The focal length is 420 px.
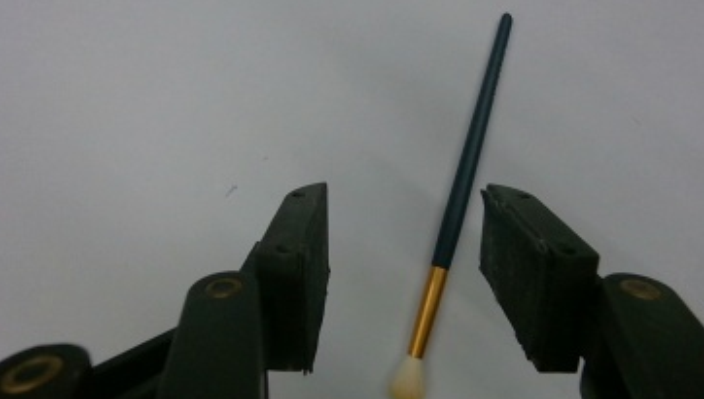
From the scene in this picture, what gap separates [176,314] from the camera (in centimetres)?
17.1

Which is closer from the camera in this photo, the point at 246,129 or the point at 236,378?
the point at 236,378

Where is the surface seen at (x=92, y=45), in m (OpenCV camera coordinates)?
(-0.112, -0.066, 0.184)

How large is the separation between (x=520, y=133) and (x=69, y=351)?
0.520 feet

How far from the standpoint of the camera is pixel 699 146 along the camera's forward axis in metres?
0.162

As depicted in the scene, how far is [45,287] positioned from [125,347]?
4.2 cm

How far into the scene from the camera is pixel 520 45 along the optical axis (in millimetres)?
171

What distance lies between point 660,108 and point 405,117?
0.340 feet

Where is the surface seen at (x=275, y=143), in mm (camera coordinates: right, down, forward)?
(-31, -23, 174)

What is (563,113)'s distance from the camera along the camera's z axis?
16.7 cm

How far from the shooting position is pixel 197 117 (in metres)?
0.178

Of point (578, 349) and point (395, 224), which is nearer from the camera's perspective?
point (578, 349)

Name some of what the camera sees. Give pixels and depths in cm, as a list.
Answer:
- thin brush (469, 141): 16.7 cm

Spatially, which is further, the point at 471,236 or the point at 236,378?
the point at 471,236

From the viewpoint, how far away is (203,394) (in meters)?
0.051

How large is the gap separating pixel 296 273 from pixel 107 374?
0.031 m

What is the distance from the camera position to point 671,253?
6.22 inches

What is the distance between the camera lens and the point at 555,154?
0.165 meters
